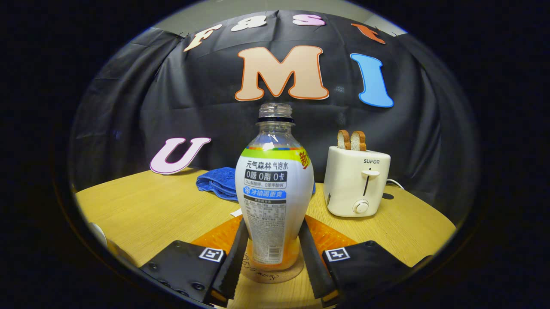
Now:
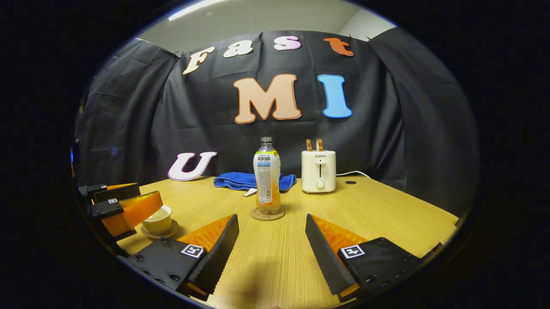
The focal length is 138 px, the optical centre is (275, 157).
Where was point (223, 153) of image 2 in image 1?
[219, 140]
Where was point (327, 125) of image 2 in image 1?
[363, 114]
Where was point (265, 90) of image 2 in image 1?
[280, 61]
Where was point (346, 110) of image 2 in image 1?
[387, 98]
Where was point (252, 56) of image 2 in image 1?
[265, 28]
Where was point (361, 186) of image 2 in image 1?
[401, 205]
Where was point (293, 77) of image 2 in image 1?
[318, 50]
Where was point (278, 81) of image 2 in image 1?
[298, 52]
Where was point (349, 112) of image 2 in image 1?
[390, 102]
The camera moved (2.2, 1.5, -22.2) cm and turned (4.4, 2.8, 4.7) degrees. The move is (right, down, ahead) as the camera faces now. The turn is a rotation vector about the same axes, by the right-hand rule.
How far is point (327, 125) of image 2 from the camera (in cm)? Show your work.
Match in image 1: (363, 114)
Lens distortion: too large to triangulate
Depth ≈ 67.2 cm
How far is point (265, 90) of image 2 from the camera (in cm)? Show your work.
Match in image 1: (280, 61)
Lens distortion: too large to triangulate
Depth ≈ 70.9 cm
